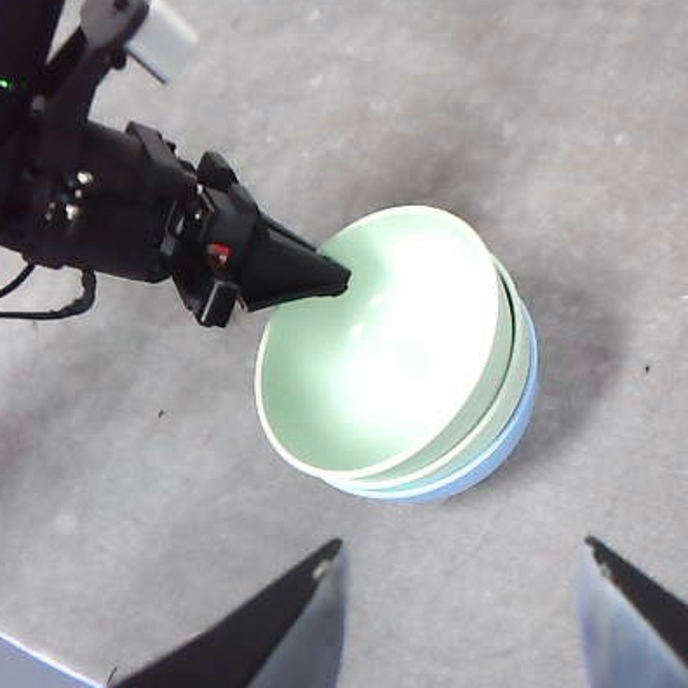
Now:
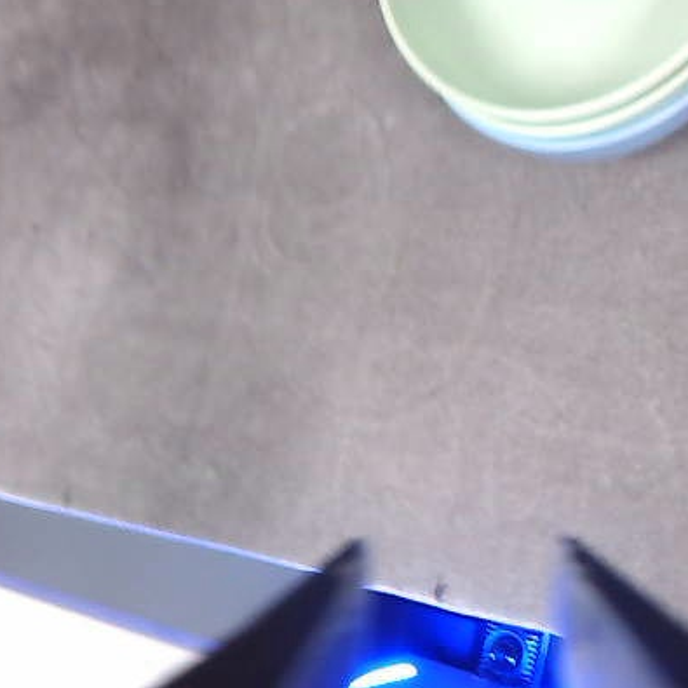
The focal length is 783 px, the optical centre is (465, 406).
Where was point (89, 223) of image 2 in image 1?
[213, 422]
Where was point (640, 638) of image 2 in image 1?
on the gripper
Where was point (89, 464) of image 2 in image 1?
[143, 647]
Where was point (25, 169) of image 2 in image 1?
[167, 363]
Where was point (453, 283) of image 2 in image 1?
[544, 553]
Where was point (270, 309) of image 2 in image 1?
[364, 537]
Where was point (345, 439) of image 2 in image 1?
[409, 681]
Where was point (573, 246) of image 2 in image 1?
[662, 547]
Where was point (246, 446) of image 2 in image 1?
hidden
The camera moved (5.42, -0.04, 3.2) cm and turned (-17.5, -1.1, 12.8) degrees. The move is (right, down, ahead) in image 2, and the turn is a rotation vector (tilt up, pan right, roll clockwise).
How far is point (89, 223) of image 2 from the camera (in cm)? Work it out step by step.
In image 1: (213, 422)
Lens distortion: small
With the camera's turn undone = (213, 422) rotated by (17.5, 1.1, -12.8) degrees = (205, 236)
Parallax in x = 205 − 89 = 116 px
Pixels from centre = 205 − 465 = -260 px
Depth = (focal length × move right − pixels from centre × move ahead) ÷ parallax = (783 × 5.42 − (-260) × 3.2) ÷ 116 = (4243.86 − (-832)) ÷ 116 = 5075.86 ÷ 116 = 43.8 cm
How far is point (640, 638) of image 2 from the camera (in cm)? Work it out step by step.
In image 1: it moves with the camera, so can't triangulate
Depth ≈ 8.5 cm
